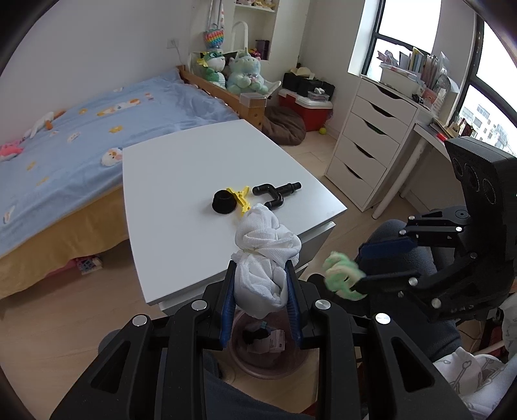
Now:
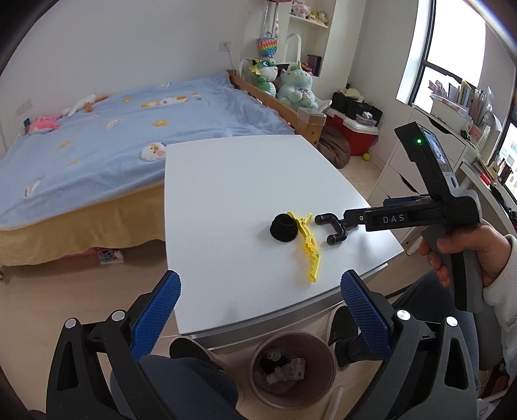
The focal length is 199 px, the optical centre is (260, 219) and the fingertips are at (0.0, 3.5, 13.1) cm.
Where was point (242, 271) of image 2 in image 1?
[191, 243]
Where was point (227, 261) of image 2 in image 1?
[178, 238]
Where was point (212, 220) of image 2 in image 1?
[164, 206]
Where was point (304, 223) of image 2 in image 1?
[242, 195]
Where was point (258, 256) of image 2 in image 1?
[205, 229]
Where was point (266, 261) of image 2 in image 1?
[210, 232]
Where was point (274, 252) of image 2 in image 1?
[218, 223]
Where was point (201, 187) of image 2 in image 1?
[153, 181]
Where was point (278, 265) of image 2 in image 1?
[222, 233]
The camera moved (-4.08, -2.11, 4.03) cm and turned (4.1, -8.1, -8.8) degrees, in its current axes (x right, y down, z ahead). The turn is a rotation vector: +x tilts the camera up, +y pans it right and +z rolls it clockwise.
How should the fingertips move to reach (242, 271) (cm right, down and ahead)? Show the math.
Same point in image 1: (191, 243)
Lens distortion: too large to triangulate
Estimated depth ≈ 22.1 cm
Right of the camera ≈ -2.1 cm
Down from the camera ≈ 5.9 cm
From the fingertips = (right, down, depth) - fingertips = (-2.1, 5.9, 22.1) - (0.0, 3.5, 13.1) = (-2.1, 2.4, 9.0) cm
Between the fingers? no
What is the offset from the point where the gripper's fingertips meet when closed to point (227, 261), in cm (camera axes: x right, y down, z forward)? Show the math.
Same point in image 1: (178, 238)
Lens distortion: too large to triangulate
Estimated depth ≈ 22.7 cm
Right of the camera ≈ -3.9 cm
Down from the camera ≈ 5.0 cm
From the fingertips = (right, down, depth) - fingertips = (-3.9, 5.0, 22.7) - (0.0, 3.5, 13.1) = (-3.9, 1.5, 9.6) cm
Between the fingers? no
